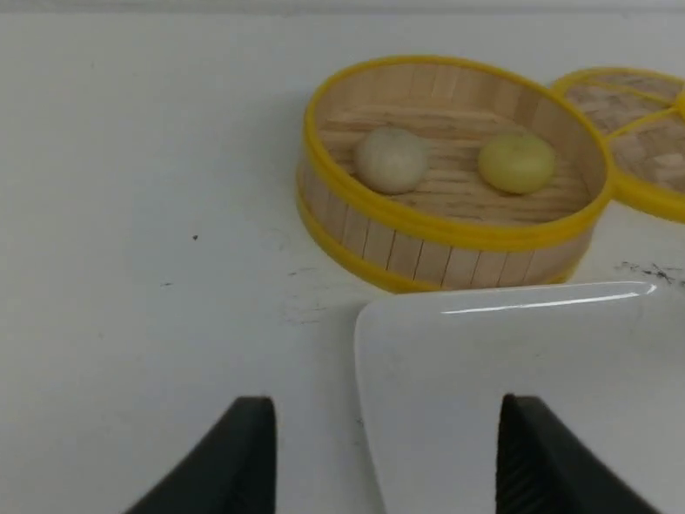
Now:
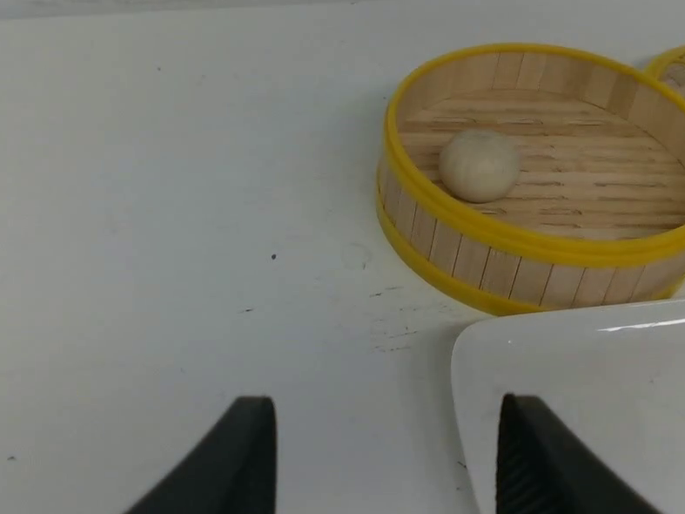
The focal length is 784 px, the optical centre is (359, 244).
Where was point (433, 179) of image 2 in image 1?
[350, 173]
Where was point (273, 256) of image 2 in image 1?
[195, 238]
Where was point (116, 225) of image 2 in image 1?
[42, 205]
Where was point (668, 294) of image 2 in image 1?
[558, 281]
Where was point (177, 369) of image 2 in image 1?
[96, 336]
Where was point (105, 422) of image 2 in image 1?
[22, 381]
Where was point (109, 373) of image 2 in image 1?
[28, 337]
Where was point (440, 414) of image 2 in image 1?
[344, 380]
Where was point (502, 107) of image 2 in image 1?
[417, 113]
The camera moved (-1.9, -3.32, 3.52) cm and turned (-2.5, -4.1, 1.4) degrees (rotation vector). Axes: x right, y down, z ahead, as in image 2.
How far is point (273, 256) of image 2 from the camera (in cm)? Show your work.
Same point in image 1: (195, 238)
Lens distortion: small
Without the rotation = (195, 238) rotated by (2.5, 4.1, -1.4) degrees = (252, 207)
Disparity in y = 207 - 256 = -49 px
Pixels from centre = 207 - 244 = -37 px
Depth = (focal length · move down - pixels from centre · move ahead) / disparity = (784 · (-3.32) - (-37) · 3.52) / (-49) = (-2602.88 - (-130.24)) / (-49) = -2472.64 / (-49) = 50.5 cm
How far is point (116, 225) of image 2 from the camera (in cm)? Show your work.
Same point in image 1: (42, 205)
Lens distortion: small
Without the rotation = (42, 205) rotated by (2.5, 4.1, -1.4) degrees = (104, 179)
Disparity in y = 179 - 225 = -46 px
Pixels from centre = 179 - 244 = -65 px
Depth = (focal length · move down - pixels from centre · move ahead) / disparity = (784 · (-3.32) - (-65) · 3.52) / (-46) = (-2602.88 - (-228.8)) / (-46) = -2374.08 / (-46) = 51.6 cm
